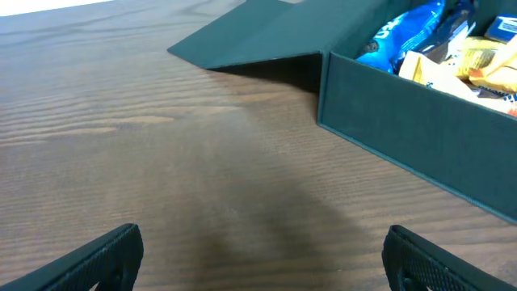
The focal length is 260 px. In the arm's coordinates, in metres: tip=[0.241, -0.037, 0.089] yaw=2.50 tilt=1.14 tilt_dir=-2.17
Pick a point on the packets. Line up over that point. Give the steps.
Packets: pixel (420, 33)
Going straight down, the gripper lands: below the picture
Gap right in the picture ≈ 0.153 m
Gap up in the picture ≈ 0.214 m
Picture right, in the arm's axes = (cos(yaw), sin(yaw)) = (cos(2.50), sin(2.50)) = (-0.801, 0.598)
Picture up, in the arm's axes = (-sin(yaw), cos(yaw)) = (-0.598, -0.801)
Move = gap right × picture right + gap up × picture up = 0.153 × (-0.801, 0.598) + 0.214 × (-0.598, -0.801) = (-0.251, -0.080) m
Goal = tip + move = (0.241, -0.037) + (-0.251, -0.080) = (-0.010, -0.117) m
Length of the move = √((-0.251)² + (-0.080)²) = 0.263 m
Lined up already (within 0.02 m)? 0.263 ≥ 0.02, so no
